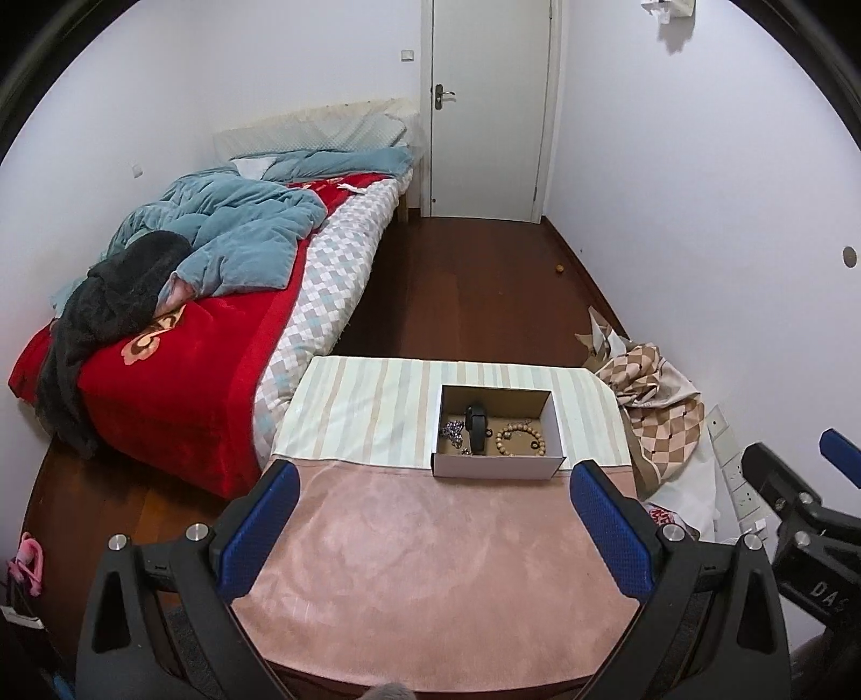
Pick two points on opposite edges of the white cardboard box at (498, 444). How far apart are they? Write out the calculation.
Actual size ≈ 13.5 cm
Edges: (497, 479), (500, 388)
Size in pixels = √((500 − 497)² + (479 − 388)²) = 91 px
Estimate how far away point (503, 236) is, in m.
2.10
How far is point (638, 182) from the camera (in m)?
1.02
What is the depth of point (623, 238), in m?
1.23
